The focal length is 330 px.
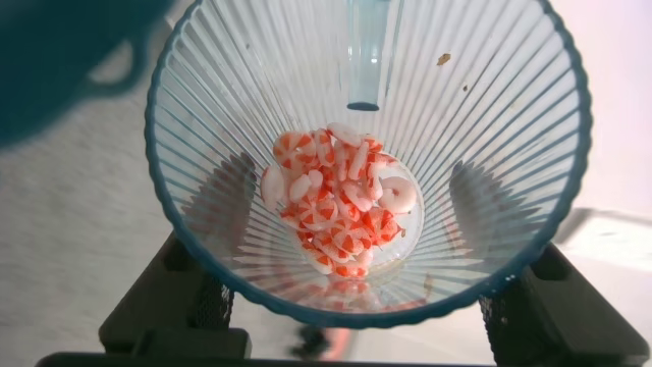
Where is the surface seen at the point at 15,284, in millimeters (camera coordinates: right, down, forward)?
(-216, 69, 230)

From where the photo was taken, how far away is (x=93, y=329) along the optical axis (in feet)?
0.945

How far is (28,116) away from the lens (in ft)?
0.662

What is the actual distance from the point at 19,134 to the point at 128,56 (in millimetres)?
85

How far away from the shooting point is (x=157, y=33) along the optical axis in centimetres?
22.1

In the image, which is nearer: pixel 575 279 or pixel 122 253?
pixel 575 279

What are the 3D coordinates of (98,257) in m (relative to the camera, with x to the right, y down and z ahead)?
(-0.192, 0.060, 0.280)

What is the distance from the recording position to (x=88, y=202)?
26.4cm

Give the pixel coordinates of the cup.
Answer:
[479, 112]

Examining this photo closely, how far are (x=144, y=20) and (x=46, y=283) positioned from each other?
0.676 ft

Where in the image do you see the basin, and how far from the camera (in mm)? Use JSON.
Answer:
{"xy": [51, 61], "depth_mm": 197}

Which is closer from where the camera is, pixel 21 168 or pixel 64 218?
pixel 21 168

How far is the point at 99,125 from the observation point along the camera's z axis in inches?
10.20

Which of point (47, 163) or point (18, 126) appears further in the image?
point (47, 163)

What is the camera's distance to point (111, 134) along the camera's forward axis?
0.270 meters

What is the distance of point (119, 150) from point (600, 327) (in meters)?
0.319

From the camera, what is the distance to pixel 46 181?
23.3 centimetres

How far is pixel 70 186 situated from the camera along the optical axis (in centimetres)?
25.0

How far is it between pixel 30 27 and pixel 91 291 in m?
0.205
